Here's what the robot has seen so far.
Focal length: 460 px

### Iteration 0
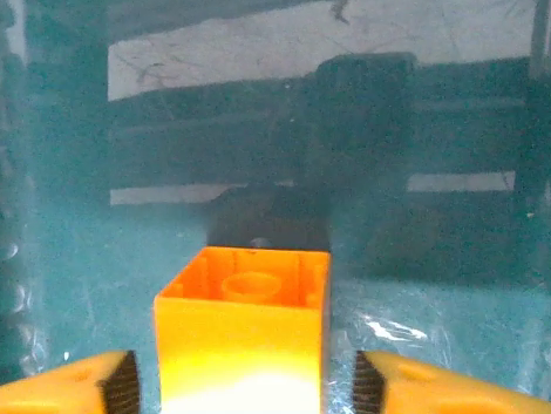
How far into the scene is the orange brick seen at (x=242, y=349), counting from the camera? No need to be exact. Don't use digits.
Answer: eight centimetres

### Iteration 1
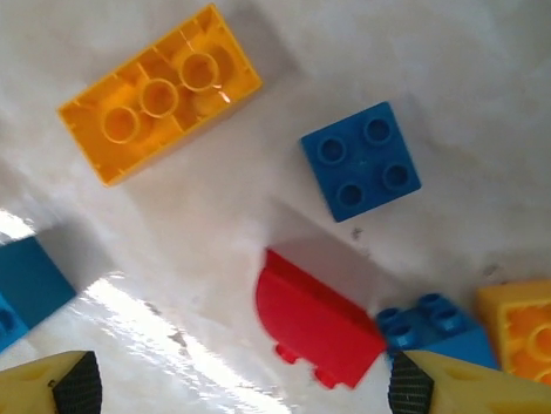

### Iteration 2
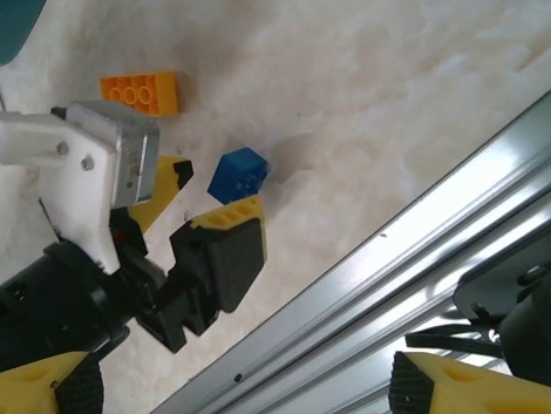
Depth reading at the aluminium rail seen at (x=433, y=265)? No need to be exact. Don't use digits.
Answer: twenty-nine centimetres
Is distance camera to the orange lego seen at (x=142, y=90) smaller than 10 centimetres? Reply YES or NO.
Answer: NO

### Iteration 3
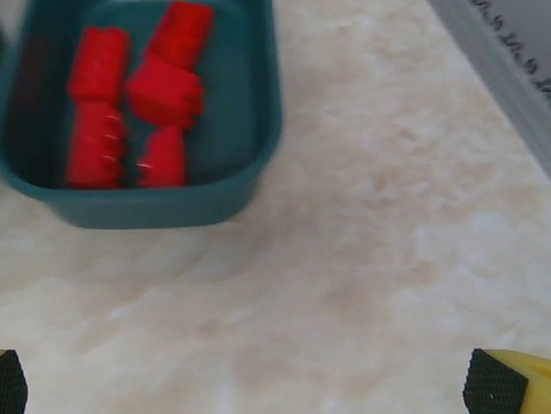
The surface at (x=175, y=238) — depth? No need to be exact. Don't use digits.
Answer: twenty-nine centimetres
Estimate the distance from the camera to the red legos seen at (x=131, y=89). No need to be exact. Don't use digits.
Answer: thirty centimetres
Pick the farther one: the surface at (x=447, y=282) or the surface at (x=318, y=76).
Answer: the surface at (x=318, y=76)
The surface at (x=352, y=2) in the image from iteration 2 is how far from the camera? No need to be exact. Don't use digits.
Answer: twenty-seven centimetres
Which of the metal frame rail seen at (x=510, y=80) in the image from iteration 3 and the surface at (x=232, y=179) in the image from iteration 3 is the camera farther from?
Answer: the metal frame rail seen at (x=510, y=80) in the image from iteration 3
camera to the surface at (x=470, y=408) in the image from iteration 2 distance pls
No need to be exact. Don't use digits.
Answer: seven centimetres
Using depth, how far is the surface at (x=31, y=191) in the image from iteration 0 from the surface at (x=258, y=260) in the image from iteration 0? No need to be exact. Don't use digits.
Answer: seven centimetres
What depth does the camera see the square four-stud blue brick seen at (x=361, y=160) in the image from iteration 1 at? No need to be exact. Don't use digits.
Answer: sixteen centimetres
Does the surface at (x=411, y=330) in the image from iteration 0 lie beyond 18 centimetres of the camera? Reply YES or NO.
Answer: NO
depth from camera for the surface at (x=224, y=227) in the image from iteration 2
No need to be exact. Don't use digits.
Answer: twenty-four centimetres
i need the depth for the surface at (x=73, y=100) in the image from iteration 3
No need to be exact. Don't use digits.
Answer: thirty-three centimetres
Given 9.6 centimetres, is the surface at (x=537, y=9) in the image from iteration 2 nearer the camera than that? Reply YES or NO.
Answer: NO
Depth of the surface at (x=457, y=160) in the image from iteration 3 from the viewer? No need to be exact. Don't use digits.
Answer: thirty-three centimetres
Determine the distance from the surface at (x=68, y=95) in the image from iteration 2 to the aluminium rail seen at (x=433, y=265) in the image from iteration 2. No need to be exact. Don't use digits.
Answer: thirty-four centimetres
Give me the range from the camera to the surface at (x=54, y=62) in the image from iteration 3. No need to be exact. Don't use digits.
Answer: thirty-two centimetres
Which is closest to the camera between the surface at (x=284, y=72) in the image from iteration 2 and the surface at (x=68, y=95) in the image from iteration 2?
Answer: the surface at (x=284, y=72) in the image from iteration 2
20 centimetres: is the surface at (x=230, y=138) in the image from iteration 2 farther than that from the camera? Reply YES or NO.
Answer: YES
